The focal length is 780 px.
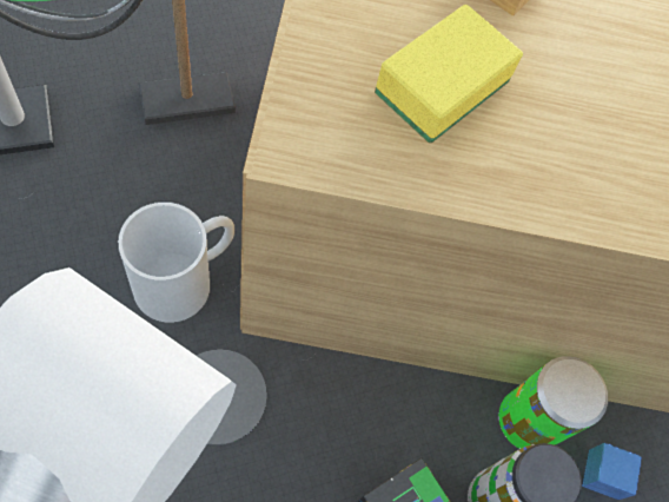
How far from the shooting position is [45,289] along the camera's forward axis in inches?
13.98

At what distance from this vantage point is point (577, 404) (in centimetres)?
69.2

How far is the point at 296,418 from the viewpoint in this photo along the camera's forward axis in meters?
0.780

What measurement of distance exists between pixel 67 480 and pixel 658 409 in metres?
0.678

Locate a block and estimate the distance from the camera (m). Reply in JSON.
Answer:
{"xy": [611, 471], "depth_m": 0.755}

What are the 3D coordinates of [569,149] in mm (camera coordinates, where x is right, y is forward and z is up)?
(172, 563, 74)

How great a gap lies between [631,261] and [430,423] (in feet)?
1.059

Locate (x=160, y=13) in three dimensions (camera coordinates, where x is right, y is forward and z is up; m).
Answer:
(-0.219, 0.974, 0.299)

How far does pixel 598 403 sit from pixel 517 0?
0.358m

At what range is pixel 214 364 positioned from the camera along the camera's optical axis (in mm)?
789

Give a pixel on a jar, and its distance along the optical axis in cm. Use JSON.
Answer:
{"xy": [525, 487], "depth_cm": 63.2}

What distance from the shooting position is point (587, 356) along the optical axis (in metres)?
0.719

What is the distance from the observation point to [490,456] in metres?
0.787

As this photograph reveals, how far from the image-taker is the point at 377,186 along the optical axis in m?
0.531

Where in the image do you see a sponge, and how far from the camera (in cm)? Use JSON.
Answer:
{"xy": [446, 72], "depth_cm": 53.7}

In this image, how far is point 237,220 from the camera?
86.5 cm

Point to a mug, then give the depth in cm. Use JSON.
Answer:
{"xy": [170, 252], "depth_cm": 83.3}
